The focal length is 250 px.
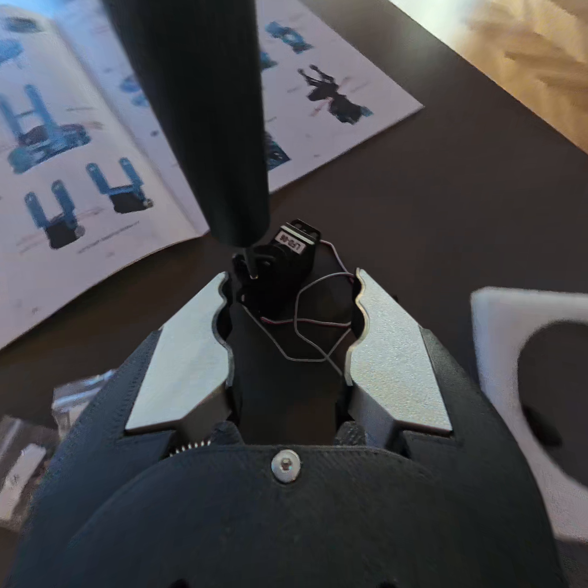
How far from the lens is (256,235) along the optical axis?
6.9 cm

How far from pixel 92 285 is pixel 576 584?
286 millimetres

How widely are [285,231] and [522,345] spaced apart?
14.6 cm

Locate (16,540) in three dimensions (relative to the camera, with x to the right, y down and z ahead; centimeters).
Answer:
(-13.0, 11.5, 11.5)

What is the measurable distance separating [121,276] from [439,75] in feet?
0.999

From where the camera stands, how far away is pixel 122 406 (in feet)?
0.215

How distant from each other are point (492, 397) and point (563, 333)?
6.8cm

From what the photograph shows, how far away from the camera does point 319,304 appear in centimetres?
15.3

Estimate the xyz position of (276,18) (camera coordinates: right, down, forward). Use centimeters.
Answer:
(-1.7, -26.6, 23.8)

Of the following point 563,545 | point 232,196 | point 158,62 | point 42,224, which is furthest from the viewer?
point 42,224

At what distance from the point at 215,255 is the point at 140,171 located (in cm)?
8.4

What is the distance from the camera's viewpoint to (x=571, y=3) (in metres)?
2.011

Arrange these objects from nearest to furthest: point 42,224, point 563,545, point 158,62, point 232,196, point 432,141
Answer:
1. point 158,62
2. point 232,196
3. point 563,545
4. point 42,224
5. point 432,141

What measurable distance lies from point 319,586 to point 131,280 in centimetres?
16.8

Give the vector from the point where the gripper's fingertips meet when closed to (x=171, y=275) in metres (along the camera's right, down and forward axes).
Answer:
(-0.077, 0.003, 0.004)

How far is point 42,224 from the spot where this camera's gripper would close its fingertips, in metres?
0.162

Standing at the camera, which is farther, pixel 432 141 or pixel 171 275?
pixel 432 141

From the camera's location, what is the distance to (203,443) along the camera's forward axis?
6.9cm

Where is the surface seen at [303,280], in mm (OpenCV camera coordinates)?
(5, -8, 142)

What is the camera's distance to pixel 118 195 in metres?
0.163

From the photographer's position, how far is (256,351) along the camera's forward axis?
5.67 inches

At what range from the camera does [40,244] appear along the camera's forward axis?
154mm

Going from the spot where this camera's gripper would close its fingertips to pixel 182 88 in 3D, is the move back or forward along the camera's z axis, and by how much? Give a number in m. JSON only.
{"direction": "back", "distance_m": 0.116}

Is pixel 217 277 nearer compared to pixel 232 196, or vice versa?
pixel 232 196

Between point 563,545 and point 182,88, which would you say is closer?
point 182,88

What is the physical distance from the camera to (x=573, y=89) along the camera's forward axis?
5.594 feet

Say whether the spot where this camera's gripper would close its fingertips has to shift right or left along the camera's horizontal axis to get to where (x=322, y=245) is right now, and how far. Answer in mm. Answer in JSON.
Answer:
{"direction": "right", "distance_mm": 20}
